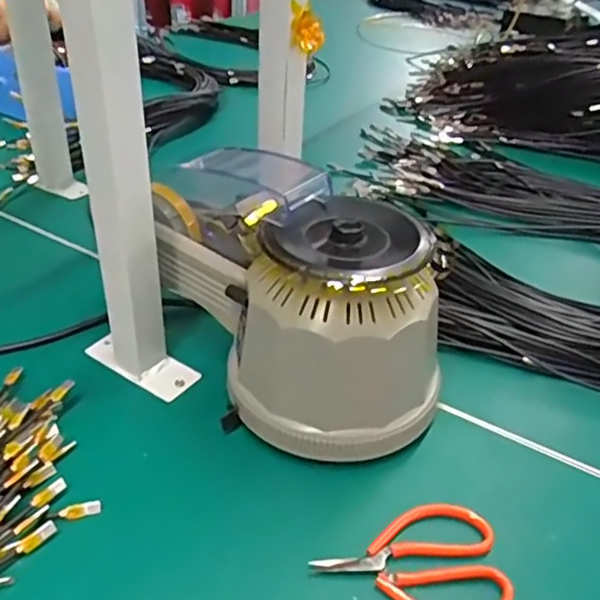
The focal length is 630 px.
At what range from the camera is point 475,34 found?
1.700 metres

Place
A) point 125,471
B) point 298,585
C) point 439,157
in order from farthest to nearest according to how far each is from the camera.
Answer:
point 439,157 > point 125,471 > point 298,585

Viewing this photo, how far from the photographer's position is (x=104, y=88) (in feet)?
1.223

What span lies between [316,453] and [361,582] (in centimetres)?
9.1

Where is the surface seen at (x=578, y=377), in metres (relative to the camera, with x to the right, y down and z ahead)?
(0.228, 0.064, 0.514)

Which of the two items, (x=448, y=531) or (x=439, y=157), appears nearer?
(x=448, y=531)

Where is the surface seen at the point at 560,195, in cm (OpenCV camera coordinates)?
(33.1, -13.3, 79.6)

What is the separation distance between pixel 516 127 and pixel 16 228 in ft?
2.734

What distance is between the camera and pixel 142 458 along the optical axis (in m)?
0.443

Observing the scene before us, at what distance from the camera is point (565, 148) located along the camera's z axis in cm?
97.8

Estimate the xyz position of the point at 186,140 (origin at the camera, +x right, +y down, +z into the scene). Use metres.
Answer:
(-0.188, -0.264, 1.036)

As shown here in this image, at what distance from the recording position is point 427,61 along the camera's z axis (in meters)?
1.364

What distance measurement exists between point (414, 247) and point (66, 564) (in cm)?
29.3

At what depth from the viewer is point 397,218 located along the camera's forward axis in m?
0.441

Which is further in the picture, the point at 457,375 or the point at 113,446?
the point at 457,375

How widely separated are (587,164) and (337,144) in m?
0.373

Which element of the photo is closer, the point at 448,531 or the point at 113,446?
the point at 448,531

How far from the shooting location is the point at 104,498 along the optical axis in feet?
1.349

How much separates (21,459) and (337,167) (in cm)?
59.6

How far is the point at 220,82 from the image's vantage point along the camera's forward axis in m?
1.147

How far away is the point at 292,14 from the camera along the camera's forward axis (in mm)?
494

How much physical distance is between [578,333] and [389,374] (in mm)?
205

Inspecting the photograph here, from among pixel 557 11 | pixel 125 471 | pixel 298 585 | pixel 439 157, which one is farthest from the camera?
pixel 557 11
